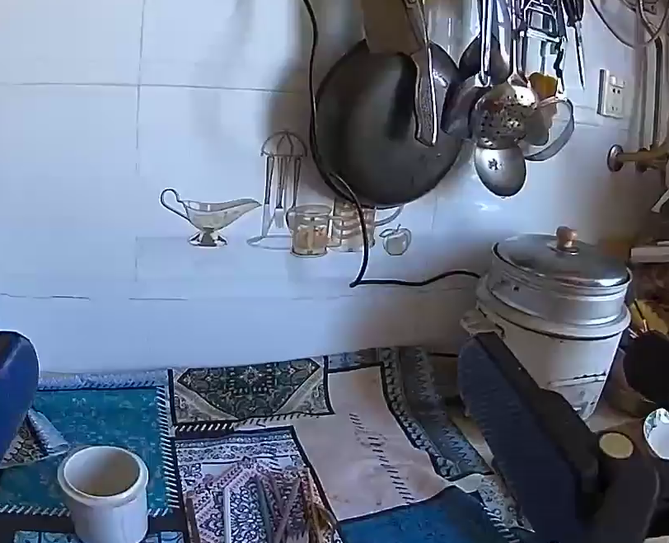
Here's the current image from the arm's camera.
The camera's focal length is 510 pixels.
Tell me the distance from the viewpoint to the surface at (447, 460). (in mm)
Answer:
671
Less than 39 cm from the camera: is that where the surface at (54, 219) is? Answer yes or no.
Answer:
No.
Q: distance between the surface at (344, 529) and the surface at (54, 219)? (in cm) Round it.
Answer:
54
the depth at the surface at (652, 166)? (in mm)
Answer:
896
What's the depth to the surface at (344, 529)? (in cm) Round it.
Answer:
55
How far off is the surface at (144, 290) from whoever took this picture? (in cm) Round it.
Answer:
67
